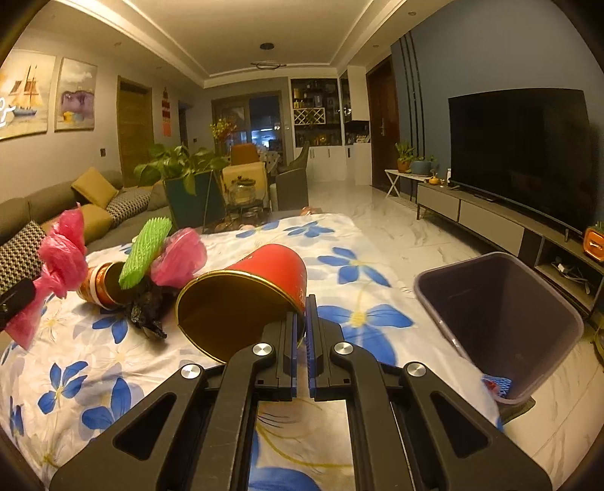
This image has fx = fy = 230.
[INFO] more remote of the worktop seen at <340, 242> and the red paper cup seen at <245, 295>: worktop
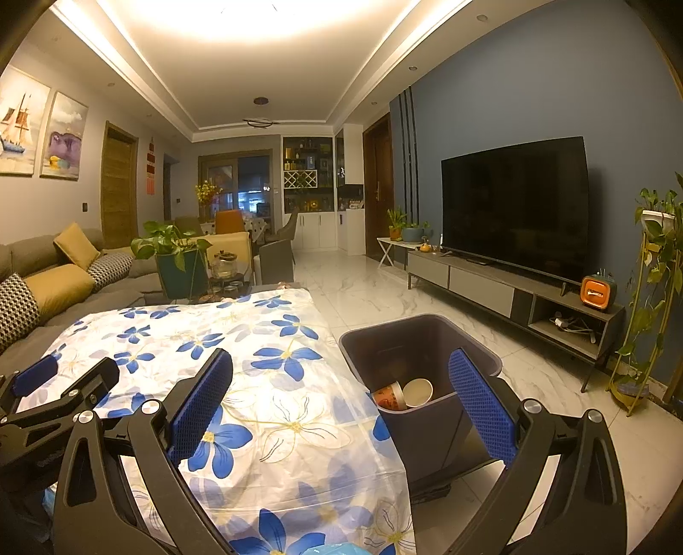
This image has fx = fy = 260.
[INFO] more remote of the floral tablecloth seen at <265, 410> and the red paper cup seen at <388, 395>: red paper cup
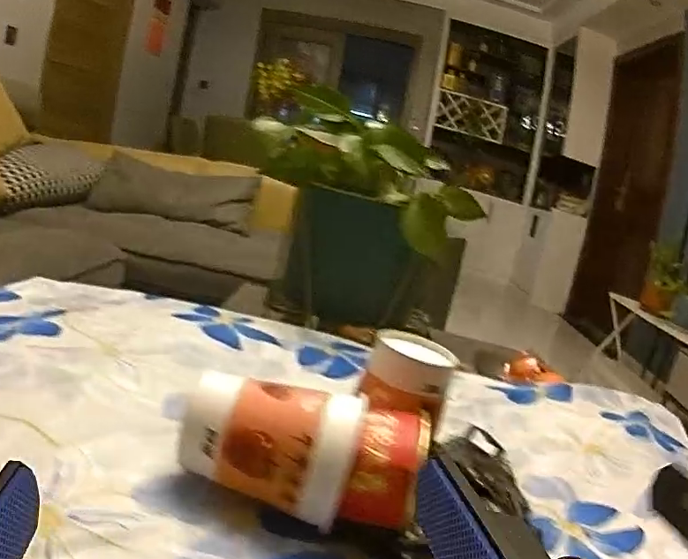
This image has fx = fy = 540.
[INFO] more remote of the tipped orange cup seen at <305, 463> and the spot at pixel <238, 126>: spot at pixel <238, 126>
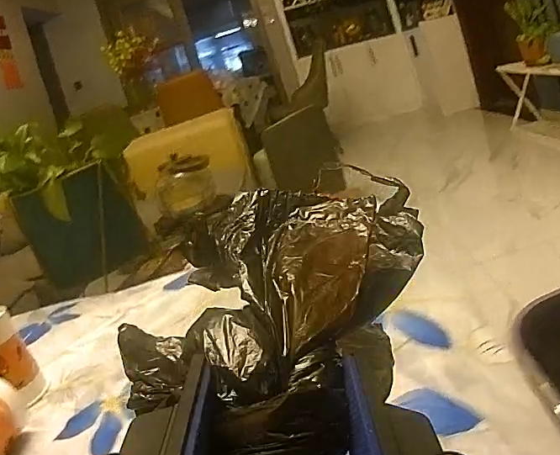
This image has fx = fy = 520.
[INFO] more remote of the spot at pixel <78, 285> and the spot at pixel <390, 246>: spot at pixel <78, 285>
